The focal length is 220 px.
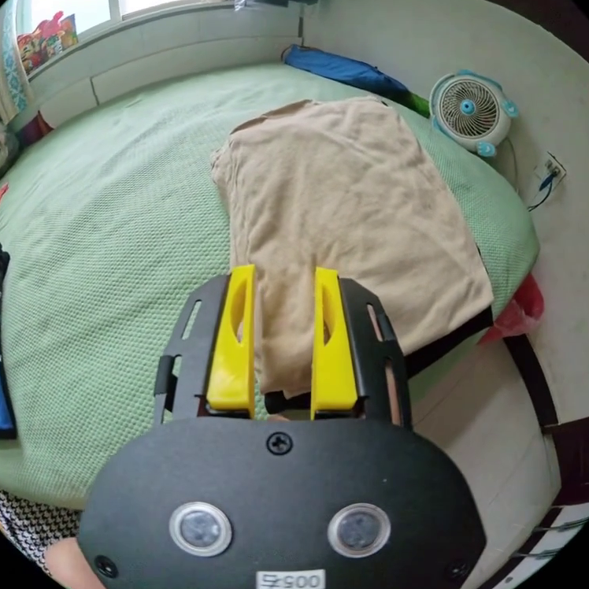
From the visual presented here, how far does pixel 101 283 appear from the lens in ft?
0.871

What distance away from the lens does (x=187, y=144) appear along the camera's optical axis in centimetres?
41.6

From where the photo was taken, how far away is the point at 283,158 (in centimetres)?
23.6

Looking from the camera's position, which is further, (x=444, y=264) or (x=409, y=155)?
(x=409, y=155)

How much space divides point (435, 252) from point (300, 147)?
7.96 inches

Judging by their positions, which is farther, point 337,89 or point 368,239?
point 337,89

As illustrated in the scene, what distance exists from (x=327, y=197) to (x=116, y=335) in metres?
0.324

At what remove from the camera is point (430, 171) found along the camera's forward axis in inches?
9.49

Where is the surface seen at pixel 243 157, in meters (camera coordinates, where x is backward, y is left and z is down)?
(-0.248, 0.066, -0.178)

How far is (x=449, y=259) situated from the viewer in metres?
0.208

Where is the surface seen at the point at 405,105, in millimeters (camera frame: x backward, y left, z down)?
(-726, -540, -874)

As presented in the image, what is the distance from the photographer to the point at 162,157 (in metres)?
0.390

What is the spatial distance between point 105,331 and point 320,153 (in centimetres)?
37.8

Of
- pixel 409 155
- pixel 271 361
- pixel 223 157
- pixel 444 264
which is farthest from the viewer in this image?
pixel 223 157

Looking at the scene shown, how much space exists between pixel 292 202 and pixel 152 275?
8.75 inches

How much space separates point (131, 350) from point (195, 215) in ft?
0.732

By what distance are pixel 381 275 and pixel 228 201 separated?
0.767 feet

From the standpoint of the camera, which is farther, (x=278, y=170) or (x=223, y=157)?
(x=223, y=157)

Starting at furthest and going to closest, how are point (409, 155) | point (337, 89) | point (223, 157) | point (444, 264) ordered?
point (337, 89)
point (223, 157)
point (409, 155)
point (444, 264)

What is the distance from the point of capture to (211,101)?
1.889 ft

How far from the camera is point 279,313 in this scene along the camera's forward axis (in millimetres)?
191

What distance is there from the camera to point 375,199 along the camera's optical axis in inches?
8.58

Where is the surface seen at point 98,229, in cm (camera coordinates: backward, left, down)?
(-30.8, 37.3, -11.5)
